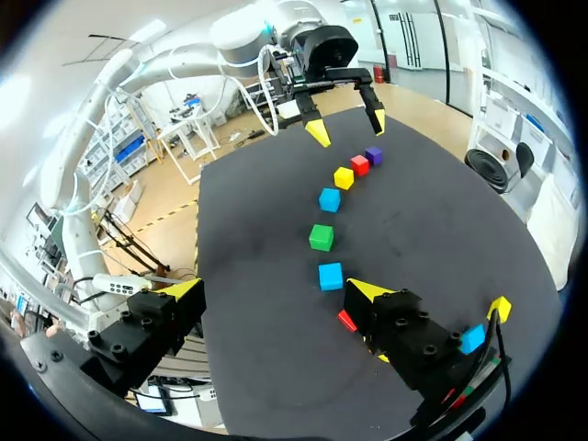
Prompt: What's the camera depth reading for the surface at 120,209?
Response: 212cm

Prompt: Measure how much further back the surface at 166,177 is relative to the surface at 292,132.
Response: 209cm

Prompt: Which one is deeper in the image, the surface at 156,96 or the surface at 238,258?
Response: the surface at 156,96

Prompt: how far away is the surface at 336,277 from the camera in this shot
Response: 24cm

